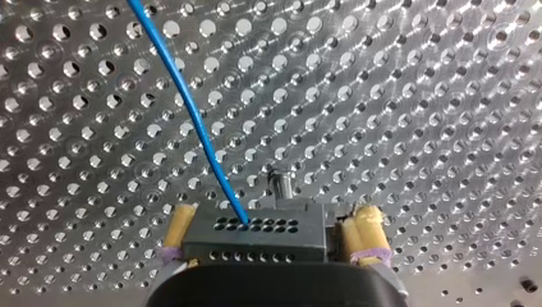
| the spot at (x=40, y=21) distance to camera | 8.2 inches. |
| the spot at (x=519, y=204) depth (from camera) | 11.2 inches. |
| viewer distance to the spot at (x=321, y=163) | 10.2 inches. |
| the spot at (x=249, y=74) z-depth | 9.0 inches. |
| measured distance the spot at (x=519, y=204) to the spot at (x=321, y=163) | 6.0 inches. |
| distance between the spot at (x=261, y=47) and the spot at (x=40, y=21) | 4.7 inches. |
| depth at the spot at (x=463, y=65) | 9.1 inches. |
| the spot at (x=261, y=47) depth value | 8.8 inches. |
